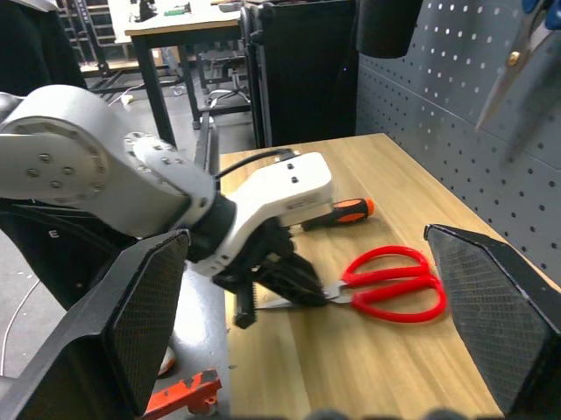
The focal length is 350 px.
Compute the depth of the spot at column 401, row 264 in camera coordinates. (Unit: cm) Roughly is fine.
About 34 cm
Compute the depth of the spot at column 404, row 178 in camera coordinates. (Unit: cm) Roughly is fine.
About 48 cm
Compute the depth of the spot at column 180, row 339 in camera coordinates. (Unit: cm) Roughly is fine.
About 103 cm
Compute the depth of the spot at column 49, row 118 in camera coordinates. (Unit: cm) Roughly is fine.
About 17 cm
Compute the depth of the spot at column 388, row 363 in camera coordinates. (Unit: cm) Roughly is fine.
About 25 cm
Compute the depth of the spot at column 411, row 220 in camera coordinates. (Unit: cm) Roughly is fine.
About 40 cm
